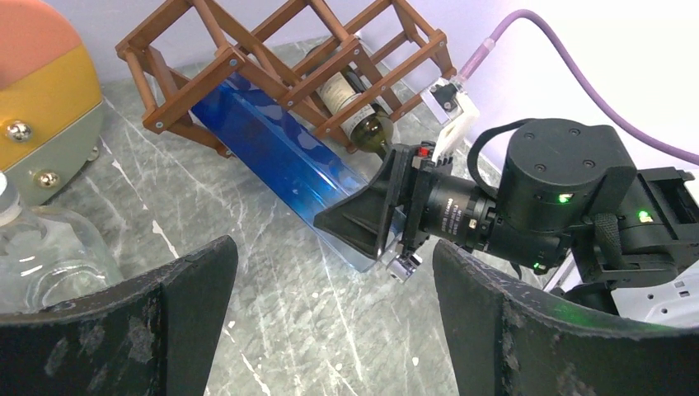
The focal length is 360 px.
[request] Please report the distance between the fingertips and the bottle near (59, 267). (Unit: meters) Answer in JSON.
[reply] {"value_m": 0.270}
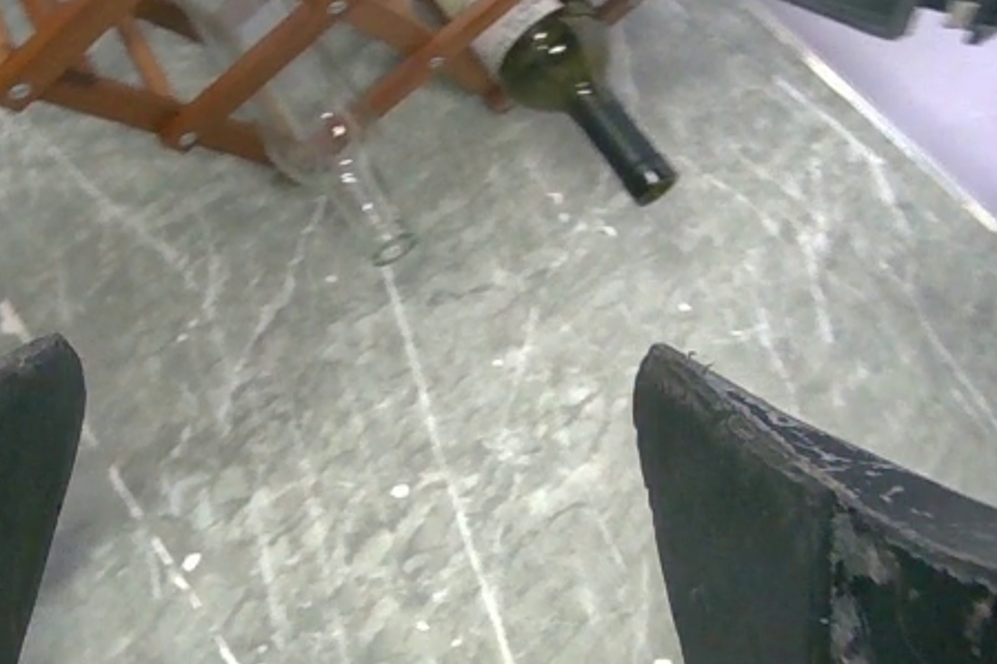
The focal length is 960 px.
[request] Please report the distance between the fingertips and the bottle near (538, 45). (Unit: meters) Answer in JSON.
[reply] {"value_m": 0.447}
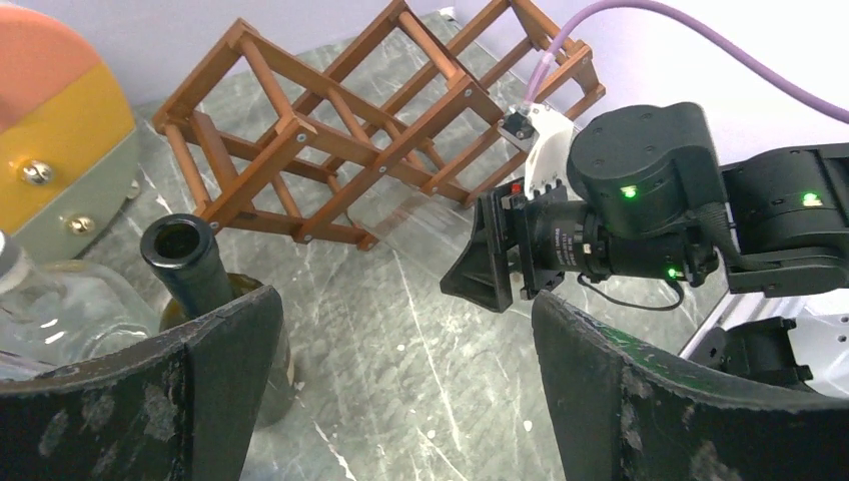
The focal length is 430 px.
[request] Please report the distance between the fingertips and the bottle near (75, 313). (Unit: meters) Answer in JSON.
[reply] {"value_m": 0.278}
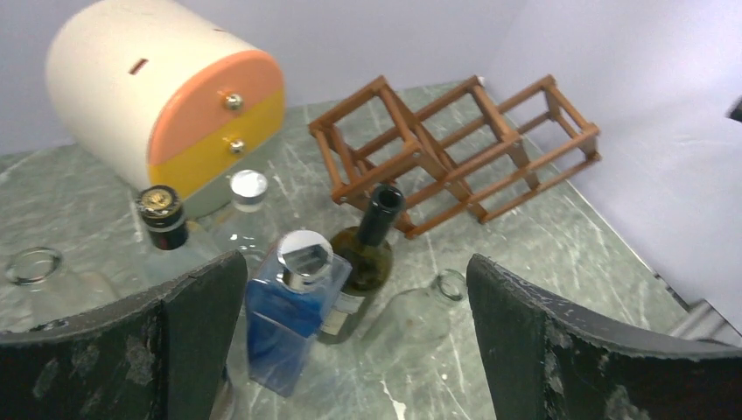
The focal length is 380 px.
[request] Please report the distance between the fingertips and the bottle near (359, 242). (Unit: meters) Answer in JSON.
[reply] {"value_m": 0.203}
